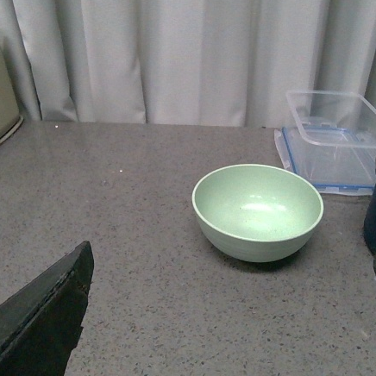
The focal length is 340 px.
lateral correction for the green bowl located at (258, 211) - Right.
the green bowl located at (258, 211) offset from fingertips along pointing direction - 26.2 cm.
